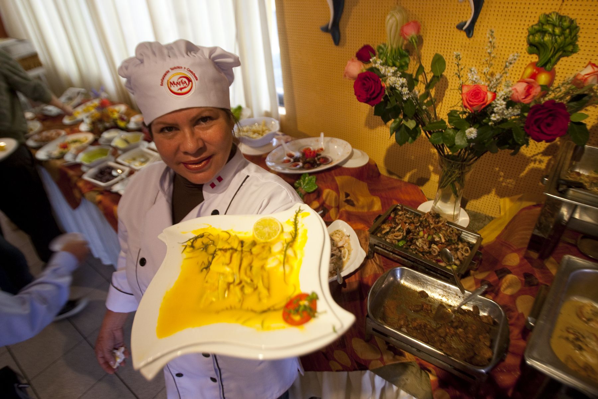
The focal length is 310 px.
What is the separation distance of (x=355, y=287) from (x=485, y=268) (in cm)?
52

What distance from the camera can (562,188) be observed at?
40.7 inches

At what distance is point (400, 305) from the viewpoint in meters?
1.10

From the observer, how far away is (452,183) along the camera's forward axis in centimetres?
130

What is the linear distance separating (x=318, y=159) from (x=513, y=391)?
1346 mm

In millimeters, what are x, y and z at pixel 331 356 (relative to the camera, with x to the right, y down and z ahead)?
(118, 569, 1132)

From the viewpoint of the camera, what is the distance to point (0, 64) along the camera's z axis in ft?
7.07

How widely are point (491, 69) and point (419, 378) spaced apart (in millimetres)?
1285

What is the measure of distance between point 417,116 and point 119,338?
5.05 feet

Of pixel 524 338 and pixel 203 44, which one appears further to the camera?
pixel 203 44

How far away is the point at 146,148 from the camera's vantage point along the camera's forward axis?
2.30 metres

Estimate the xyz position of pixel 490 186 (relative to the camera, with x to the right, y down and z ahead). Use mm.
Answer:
(972, -67, 1588)

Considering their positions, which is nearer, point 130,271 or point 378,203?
point 130,271

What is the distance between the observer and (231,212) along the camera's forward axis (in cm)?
107

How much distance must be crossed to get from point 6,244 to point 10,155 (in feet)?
2.14

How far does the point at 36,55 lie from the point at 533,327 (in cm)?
554

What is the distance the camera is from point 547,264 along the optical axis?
1175 mm

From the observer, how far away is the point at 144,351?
62 cm

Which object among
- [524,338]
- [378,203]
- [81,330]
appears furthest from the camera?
[81,330]

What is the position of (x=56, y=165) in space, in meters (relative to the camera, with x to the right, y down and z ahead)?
(-1.70, -0.24, 2.20)

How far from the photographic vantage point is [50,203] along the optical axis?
2645 millimetres

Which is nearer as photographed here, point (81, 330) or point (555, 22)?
point (555, 22)

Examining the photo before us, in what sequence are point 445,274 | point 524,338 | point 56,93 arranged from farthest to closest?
point 56,93, point 445,274, point 524,338
